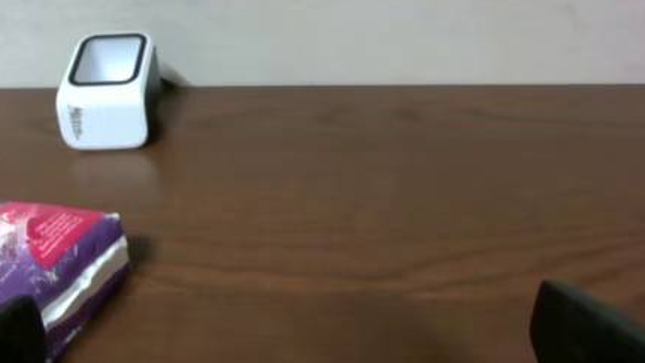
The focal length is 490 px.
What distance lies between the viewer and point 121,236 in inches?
11.86

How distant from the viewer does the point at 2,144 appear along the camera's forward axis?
48.1cm

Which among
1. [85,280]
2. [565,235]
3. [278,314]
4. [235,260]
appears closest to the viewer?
[85,280]

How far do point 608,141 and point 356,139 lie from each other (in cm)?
23.9

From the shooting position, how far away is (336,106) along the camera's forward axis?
54.9cm

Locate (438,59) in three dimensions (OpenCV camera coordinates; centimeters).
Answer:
(13.5, -14.5, 58.0)

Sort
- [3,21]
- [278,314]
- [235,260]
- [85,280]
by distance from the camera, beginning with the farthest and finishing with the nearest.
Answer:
1. [3,21]
2. [235,260]
3. [278,314]
4. [85,280]

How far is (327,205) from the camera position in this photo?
399mm

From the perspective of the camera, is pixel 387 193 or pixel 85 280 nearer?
pixel 85 280

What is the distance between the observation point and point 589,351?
0.085 meters

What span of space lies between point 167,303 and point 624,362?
282mm

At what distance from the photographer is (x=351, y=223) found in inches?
14.99

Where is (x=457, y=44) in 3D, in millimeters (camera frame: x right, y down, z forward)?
(156, -160, 571)

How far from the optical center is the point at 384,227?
376mm

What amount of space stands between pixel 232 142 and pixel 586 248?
0.313 m

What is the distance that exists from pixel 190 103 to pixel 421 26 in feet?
0.928

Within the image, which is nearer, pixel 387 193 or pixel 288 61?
pixel 387 193

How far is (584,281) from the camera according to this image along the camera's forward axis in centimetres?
33.4

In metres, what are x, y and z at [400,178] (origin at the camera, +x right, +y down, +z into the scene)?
(0.067, -0.003, 0.432)

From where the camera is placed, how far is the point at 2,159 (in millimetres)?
456

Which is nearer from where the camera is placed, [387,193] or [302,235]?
[302,235]

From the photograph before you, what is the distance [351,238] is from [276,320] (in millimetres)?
91

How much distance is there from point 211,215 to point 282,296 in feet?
0.341
